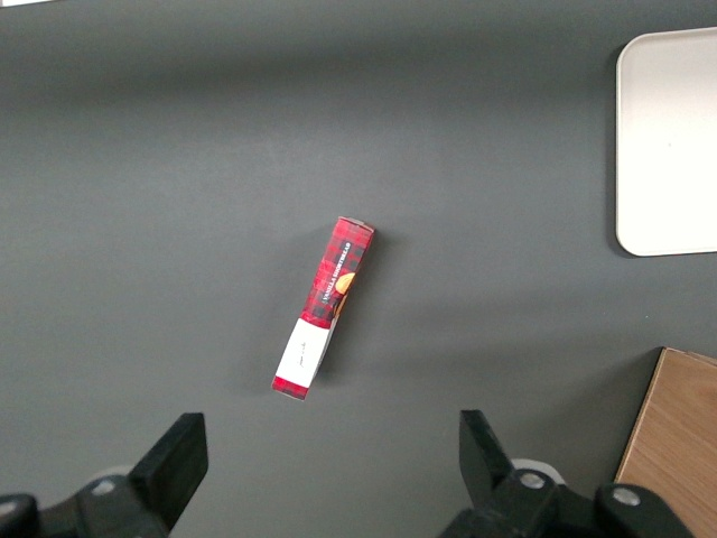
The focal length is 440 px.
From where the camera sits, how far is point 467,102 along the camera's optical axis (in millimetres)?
521

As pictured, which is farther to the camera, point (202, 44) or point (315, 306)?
point (202, 44)

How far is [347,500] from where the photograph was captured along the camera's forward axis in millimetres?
595

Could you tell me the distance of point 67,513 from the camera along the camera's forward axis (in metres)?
0.10

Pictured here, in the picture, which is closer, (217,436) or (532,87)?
(532,87)

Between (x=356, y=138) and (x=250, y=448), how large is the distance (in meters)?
0.43

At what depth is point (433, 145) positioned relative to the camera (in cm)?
52.9

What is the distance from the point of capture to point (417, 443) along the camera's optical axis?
1.904 feet

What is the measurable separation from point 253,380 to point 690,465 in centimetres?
52.2

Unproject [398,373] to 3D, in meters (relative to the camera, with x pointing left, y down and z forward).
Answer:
(-0.048, 0.129, 0.568)

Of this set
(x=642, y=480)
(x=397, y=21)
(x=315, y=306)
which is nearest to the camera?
(x=315, y=306)

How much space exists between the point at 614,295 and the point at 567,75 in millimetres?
275

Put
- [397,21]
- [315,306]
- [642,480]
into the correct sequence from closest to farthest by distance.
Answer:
[315,306] < [397,21] < [642,480]

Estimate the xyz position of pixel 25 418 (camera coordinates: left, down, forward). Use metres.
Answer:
(0.458, 0.196, 0.589)

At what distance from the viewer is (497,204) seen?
0.54 m

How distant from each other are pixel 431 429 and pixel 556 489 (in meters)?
0.51

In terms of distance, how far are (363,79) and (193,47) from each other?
211 mm

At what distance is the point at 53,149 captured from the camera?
1.783 feet

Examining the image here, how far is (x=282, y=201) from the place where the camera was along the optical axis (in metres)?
0.54

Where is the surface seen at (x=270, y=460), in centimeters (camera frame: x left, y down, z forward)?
(12.4, 25.1, 58.8)

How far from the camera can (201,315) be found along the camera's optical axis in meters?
0.56

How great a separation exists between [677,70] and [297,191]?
47.4 centimetres
